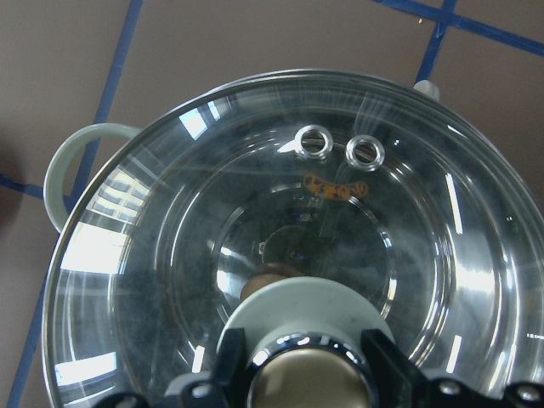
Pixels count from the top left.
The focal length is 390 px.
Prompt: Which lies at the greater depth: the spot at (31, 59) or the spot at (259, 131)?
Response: the spot at (31, 59)

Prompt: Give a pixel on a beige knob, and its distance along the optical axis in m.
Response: (309, 382), 0.121 m

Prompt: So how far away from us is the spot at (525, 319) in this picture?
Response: 0.196 m

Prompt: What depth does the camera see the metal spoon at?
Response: no metal spoon in this image

